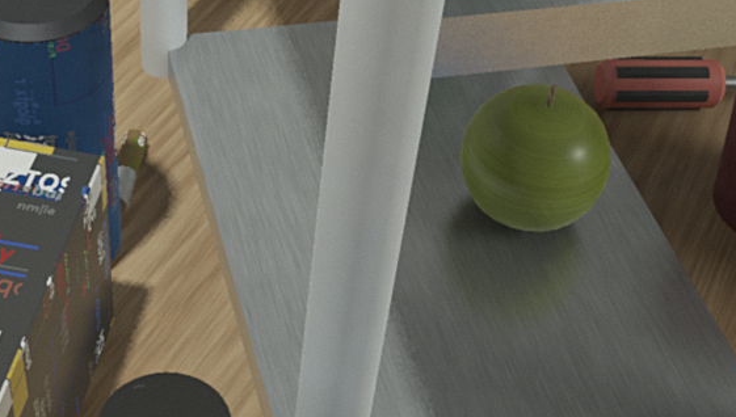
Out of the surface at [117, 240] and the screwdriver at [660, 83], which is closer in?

the surface at [117, 240]

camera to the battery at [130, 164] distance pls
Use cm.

57.0 cm

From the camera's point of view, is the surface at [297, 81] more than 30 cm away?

yes

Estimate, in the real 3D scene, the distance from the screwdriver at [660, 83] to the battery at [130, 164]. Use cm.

25.9 cm

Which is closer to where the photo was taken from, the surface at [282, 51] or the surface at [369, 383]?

the surface at [369, 383]

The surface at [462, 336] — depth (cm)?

51.2 cm

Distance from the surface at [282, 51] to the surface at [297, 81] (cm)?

2.3 cm

